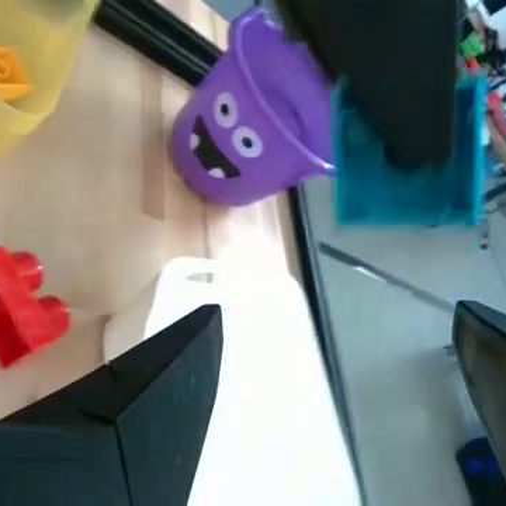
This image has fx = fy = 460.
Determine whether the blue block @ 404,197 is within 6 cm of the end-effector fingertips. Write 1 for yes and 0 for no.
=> 1
